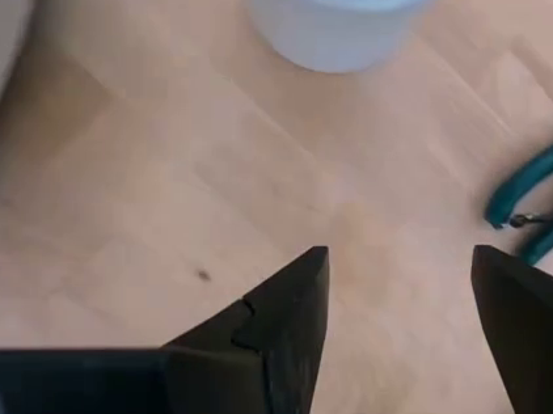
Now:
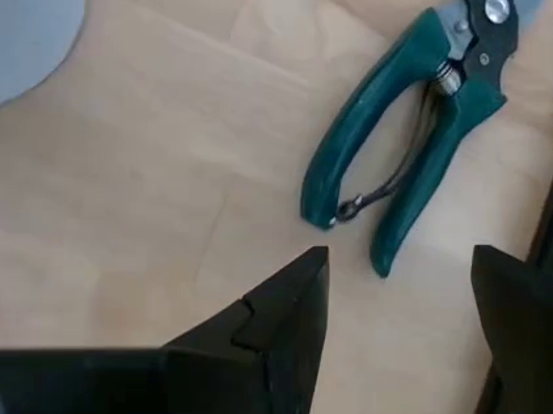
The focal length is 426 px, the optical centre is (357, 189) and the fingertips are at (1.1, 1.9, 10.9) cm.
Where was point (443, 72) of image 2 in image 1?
out of view
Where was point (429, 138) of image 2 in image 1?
out of view
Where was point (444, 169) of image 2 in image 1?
out of view
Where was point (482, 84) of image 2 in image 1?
out of view
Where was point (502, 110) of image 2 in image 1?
out of view
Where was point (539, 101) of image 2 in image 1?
out of view
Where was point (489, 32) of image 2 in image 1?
out of view
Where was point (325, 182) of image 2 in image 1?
[508, 199]
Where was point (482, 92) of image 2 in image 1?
out of view
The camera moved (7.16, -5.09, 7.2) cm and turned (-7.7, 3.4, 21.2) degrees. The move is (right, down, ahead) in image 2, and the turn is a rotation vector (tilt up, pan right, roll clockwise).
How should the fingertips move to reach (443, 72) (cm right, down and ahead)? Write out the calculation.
Match in image 1: out of view, so can't triangulate
Depth by eye ~ 17.3 cm
Right of the camera = (x - centre x) * depth / focal length = (443 - 357) * 17.3 / 426 = 3.5 cm
Down from the camera = (y - centre y) * depth / focal length = (72 - 189) * 17.3 / 426 = -4.8 cm
Offset = (right, down, depth) - fingertips = (3.5, -4.8, 17.3) - (1.1, 1.9, 10.9) = (2.4, -6.7, 6.4) cm
If I closed now, would that point be between the fingertips? no
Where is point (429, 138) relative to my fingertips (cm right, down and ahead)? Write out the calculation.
Match in image 1: out of view, so can't triangulate
Depth by eye ~ 17.6 cm
Right of the camera = (x - centre x) * depth / focal length = (429 - 357) * 17.6 / 426 = 3.0 cm
Down from the camera = (y - centre y) * depth / focal length = (138 - 189) * 17.6 / 426 = -2.1 cm
Offset = (right, down, depth) - fingertips = (3.0, -2.1, 17.6) - (1.1, 1.9, 10.9) = (1.9, -4.0, 6.7) cm
If I closed now, would that point be between the fingertips? no
